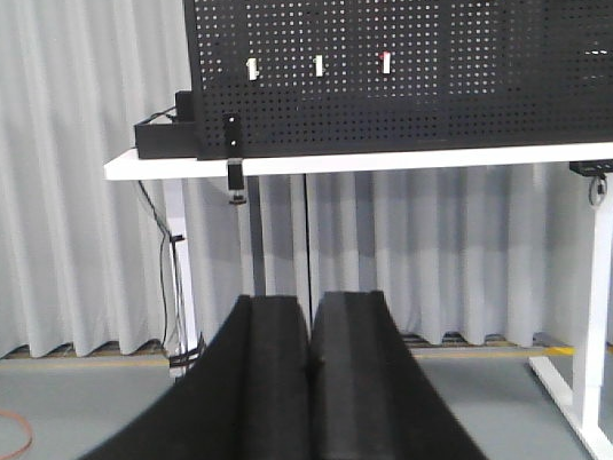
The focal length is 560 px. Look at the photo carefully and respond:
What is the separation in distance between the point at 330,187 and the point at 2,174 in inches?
42.17

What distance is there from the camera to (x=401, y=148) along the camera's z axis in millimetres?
1105

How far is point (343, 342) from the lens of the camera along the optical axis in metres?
0.101

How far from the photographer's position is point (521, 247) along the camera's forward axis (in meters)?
1.907

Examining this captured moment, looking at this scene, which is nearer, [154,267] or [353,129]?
[353,129]

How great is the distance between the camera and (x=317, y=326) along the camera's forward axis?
108 millimetres

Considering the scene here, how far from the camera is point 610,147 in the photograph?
108.9 cm

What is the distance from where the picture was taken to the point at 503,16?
3.380 feet

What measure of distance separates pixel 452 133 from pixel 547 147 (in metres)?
0.186

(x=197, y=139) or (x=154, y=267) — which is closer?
(x=197, y=139)

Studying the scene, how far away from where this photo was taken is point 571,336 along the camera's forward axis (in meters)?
1.998

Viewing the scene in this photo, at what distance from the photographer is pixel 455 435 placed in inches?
3.09

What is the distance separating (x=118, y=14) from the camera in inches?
67.54

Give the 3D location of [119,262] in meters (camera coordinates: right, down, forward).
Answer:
(-0.635, 0.110, 1.943)

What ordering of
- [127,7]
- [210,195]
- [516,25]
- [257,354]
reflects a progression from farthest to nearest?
1. [210,195]
2. [127,7]
3. [516,25]
4. [257,354]

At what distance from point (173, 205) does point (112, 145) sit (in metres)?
0.627

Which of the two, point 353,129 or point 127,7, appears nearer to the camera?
point 353,129

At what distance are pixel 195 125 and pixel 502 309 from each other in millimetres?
1369

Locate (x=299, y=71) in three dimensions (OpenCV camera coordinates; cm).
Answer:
(-1.3, -30.3, 105.8)

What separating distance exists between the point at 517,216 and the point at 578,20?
932mm

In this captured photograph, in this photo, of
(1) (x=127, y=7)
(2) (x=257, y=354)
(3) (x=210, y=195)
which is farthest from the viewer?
(3) (x=210, y=195)

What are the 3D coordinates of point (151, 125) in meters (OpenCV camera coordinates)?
(-0.308, -0.209, 1.115)

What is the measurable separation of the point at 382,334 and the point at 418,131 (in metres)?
1.034
